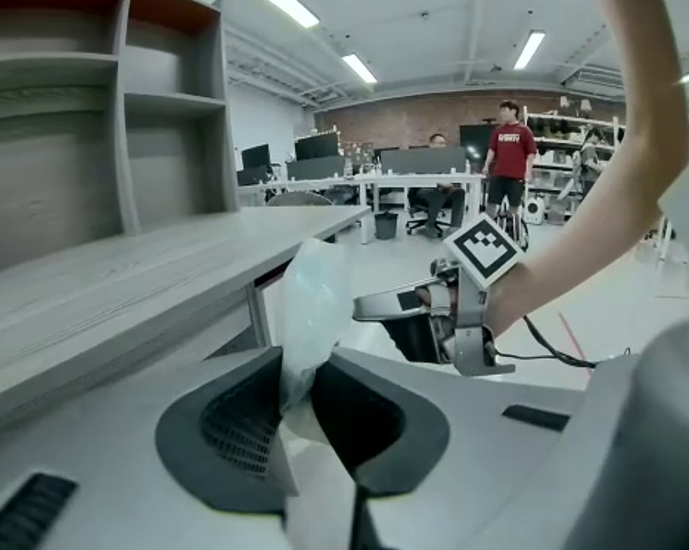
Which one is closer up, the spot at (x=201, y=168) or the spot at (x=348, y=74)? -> Depth-wise, of the spot at (x=201, y=168) and the spot at (x=348, y=74), the nearer is the spot at (x=201, y=168).
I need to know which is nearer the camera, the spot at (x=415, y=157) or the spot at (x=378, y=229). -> Between the spot at (x=415, y=157) and the spot at (x=378, y=229), the one closer to the camera is the spot at (x=415, y=157).
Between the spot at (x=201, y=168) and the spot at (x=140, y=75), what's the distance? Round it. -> The direct distance between the spot at (x=201, y=168) and the spot at (x=140, y=75) works out to 0.3 m.
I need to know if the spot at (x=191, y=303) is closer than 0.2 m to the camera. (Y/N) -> Y
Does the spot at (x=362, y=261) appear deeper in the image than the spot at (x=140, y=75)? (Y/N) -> Y
